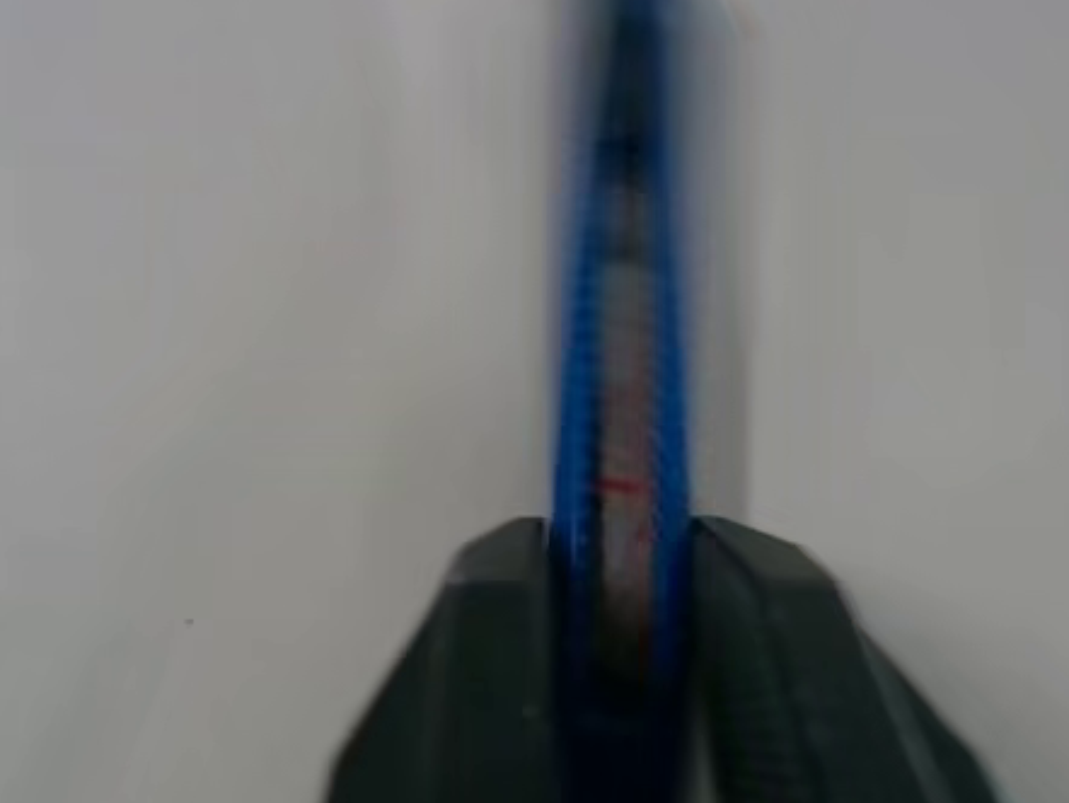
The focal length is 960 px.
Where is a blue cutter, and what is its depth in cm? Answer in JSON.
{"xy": [622, 368], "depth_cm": 9.8}
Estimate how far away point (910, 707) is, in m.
0.067
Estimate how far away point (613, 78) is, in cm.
11.0
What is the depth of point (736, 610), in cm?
7.7
